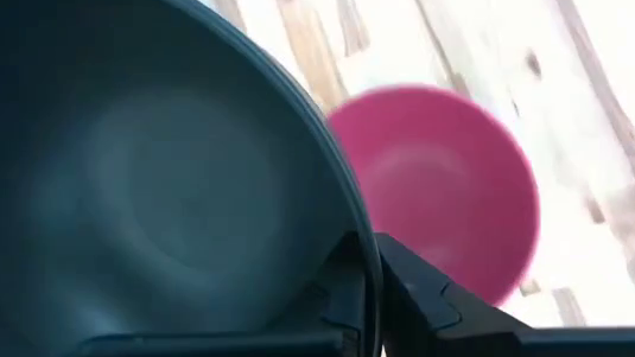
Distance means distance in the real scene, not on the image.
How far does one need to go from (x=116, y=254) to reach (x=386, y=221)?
0.638ft

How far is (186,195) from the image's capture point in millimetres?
141

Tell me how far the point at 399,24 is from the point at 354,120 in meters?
0.192

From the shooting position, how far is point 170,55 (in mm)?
116

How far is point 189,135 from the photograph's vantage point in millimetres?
133

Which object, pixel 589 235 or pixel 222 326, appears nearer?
pixel 222 326

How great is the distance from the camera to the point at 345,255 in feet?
0.285

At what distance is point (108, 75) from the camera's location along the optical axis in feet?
0.407

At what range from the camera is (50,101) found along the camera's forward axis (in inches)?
5.05

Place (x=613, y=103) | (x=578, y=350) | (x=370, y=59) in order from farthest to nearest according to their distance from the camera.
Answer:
(x=370, y=59) > (x=613, y=103) > (x=578, y=350)

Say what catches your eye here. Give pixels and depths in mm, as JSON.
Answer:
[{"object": "magenta bowl", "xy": [449, 196], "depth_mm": 275}, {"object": "black bowl", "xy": [141, 184], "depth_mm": 143}]

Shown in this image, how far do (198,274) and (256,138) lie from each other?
0.059 m

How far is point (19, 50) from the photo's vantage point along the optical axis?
117mm

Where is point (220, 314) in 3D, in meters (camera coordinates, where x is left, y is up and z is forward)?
(0.036, -0.050, 0.144)

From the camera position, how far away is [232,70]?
0.372ft

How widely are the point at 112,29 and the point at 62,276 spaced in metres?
0.093

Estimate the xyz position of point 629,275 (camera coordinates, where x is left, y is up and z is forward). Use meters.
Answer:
(-0.270, -0.084, 0.316)

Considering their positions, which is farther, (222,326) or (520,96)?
(520,96)
